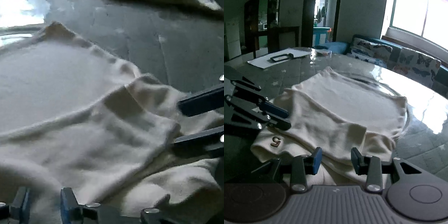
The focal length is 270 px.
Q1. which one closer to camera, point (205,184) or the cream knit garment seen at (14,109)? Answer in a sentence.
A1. Weighing point (205,184) against the cream knit garment seen at (14,109) for camera distance, the nearer is point (205,184).

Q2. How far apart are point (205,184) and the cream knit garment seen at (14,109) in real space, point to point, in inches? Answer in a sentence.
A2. The 3D distance between point (205,184) and the cream knit garment seen at (14,109) comes to 7.7 inches.

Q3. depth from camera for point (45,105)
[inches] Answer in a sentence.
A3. Looking through the camera, point (45,105) is about 10.8 inches away.

